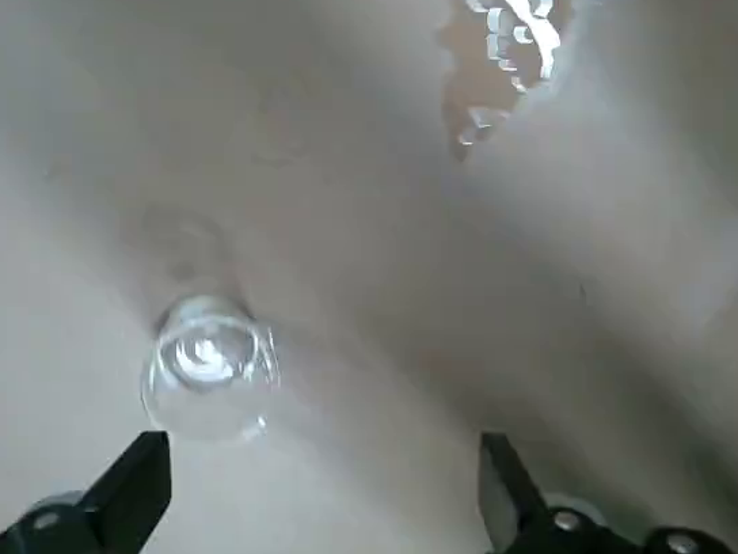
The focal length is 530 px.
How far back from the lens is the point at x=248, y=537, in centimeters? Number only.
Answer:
50.4
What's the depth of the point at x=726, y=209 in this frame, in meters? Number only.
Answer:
0.653
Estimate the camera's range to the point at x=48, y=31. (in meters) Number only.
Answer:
0.405
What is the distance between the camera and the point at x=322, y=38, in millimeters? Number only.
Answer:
474
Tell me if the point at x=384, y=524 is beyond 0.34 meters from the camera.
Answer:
Yes
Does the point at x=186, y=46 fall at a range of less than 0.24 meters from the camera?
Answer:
No
